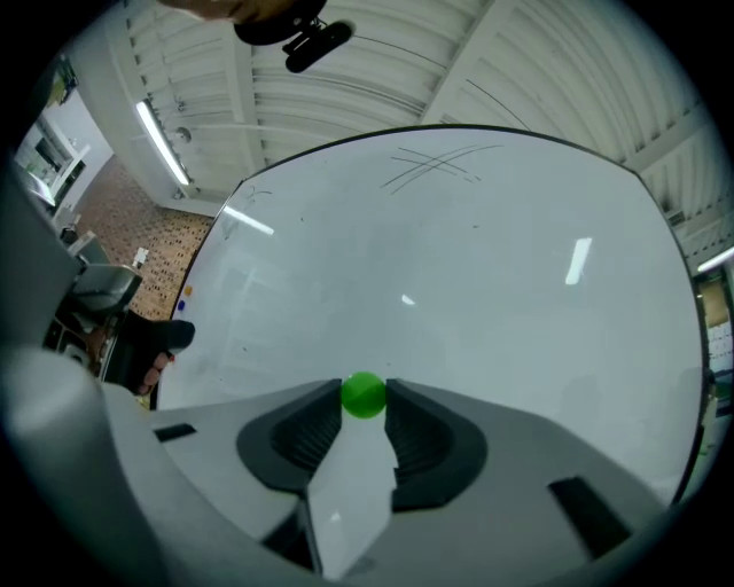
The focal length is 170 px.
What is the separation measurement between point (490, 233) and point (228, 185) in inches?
122.35

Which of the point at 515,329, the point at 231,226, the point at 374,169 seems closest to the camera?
the point at 515,329

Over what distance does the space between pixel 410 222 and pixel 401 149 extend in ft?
0.61

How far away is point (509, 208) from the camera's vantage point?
0.529 feet

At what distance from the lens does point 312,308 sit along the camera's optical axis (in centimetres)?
18.8

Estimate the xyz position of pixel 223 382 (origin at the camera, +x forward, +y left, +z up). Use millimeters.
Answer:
(191, 207, -131)

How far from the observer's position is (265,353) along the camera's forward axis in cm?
18.6

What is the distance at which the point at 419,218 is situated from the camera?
7.49 inches

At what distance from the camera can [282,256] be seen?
0.24 metres

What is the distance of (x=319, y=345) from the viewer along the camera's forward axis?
0.17 metres

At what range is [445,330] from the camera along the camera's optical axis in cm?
14.1

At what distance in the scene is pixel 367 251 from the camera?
0.635 feet

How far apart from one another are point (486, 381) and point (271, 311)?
0.24 m

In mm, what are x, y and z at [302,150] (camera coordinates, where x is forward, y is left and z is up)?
(1423, 654, 1434)

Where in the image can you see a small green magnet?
(365, 394)

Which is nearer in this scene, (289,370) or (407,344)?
(407,344)

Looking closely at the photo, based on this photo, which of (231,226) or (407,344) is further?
(231,226)

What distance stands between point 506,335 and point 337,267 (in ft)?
0.60
